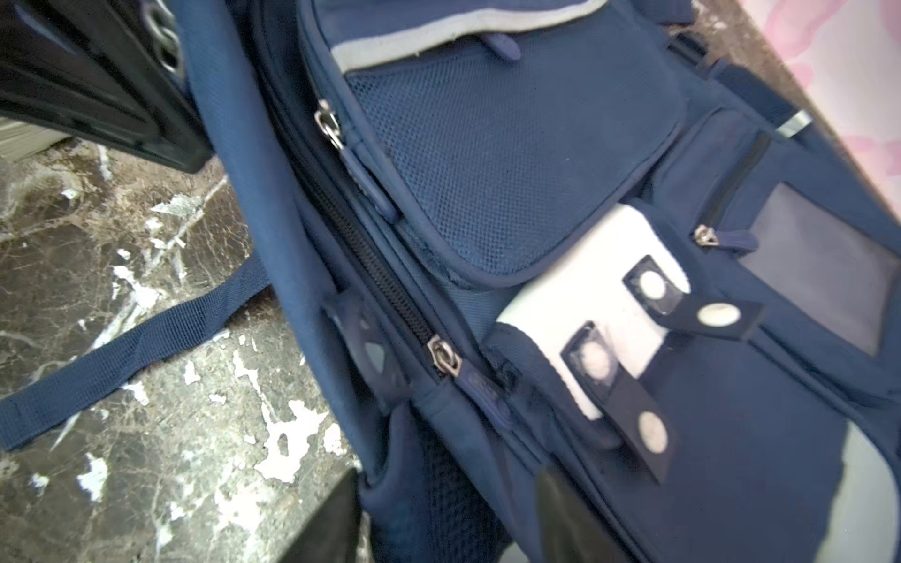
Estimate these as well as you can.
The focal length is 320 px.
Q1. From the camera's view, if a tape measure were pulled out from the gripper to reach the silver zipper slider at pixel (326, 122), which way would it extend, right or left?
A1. left

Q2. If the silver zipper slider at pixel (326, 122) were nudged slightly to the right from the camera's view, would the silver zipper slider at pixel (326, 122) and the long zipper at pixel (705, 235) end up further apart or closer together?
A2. closer together

